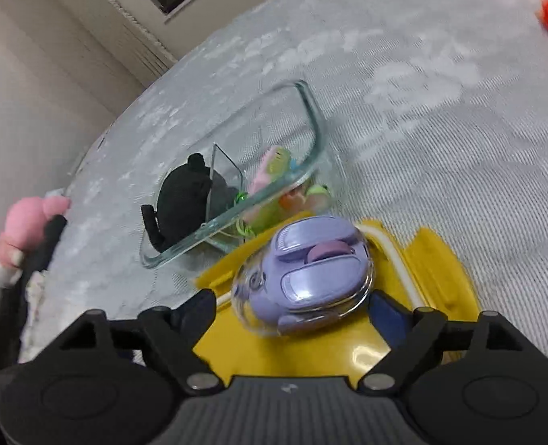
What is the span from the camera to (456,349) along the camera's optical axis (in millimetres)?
77

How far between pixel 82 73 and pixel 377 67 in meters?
2.104

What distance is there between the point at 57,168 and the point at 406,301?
5.821 ft

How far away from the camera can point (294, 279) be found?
6.24 inches

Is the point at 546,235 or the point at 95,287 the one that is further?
the point at 95,287

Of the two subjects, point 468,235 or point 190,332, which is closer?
point 190,332

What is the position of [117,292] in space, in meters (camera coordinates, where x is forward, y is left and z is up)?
(0.364, 0.215, -0.095)

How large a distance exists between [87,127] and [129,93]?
52.9cm

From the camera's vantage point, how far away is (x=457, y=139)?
185 millimetres

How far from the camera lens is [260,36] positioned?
630mm

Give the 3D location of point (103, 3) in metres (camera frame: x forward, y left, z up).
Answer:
(1.495, 1.290, 1.615)

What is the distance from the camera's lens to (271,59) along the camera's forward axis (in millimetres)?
483

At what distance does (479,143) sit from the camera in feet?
0.565

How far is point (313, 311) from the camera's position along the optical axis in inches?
5.99

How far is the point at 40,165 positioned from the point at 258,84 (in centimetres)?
146.9

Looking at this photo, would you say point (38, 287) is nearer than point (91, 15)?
Yes

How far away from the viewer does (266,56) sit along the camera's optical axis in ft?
1.681
